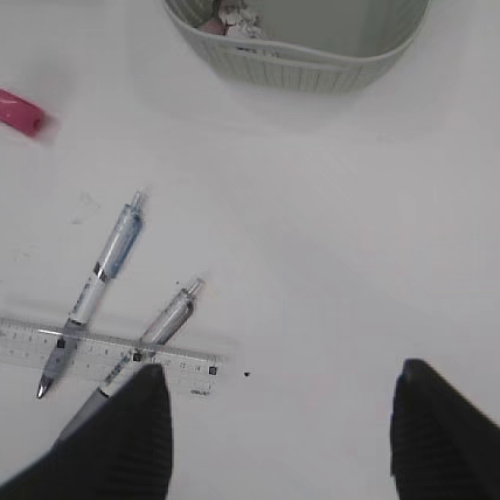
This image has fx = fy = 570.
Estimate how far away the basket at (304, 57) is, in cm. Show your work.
Actual size ≈ 12.1 cm
Opposite edges: (193, 46), (407, 46)
Apparent size = 407 − 193 = 214 px
Distance from the camera = focal length × actual size / apparent size = 570 × 12.1 / 214 = 32.2 cm
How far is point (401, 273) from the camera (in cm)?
39.1
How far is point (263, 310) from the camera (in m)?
0.389
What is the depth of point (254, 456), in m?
0.384
